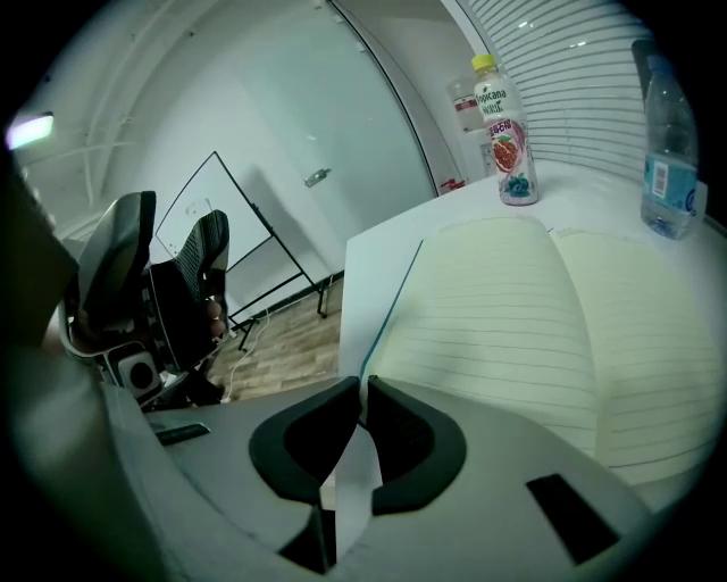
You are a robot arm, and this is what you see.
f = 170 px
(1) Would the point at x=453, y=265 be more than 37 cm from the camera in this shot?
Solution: Nope.
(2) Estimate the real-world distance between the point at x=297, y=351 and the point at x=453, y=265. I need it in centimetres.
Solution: 150.9 cm.
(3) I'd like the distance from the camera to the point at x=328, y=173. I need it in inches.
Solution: 45.1 in.
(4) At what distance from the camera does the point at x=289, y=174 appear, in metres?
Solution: 1.295 m.
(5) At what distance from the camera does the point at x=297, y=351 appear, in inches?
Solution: 54.6 in.
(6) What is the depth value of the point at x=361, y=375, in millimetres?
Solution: 132 mm.
